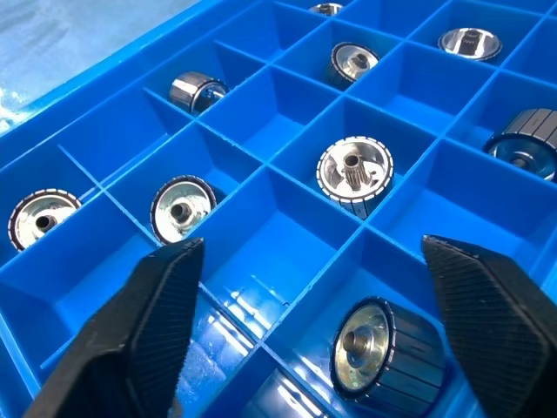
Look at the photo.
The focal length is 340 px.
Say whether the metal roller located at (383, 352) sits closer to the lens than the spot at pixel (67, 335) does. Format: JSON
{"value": true}
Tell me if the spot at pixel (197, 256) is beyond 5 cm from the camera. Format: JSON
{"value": true}
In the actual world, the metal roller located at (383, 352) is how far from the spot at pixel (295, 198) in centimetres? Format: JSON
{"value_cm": 7.6}
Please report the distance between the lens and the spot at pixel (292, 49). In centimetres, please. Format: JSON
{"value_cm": 20.3}
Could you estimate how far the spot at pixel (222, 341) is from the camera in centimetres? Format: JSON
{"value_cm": 14.9}
